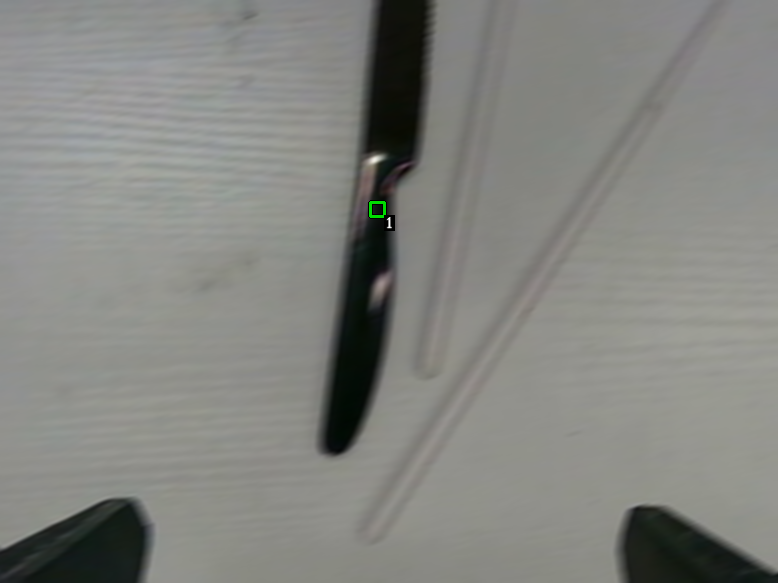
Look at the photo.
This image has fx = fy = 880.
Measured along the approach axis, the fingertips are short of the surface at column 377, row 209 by 16.2cm.
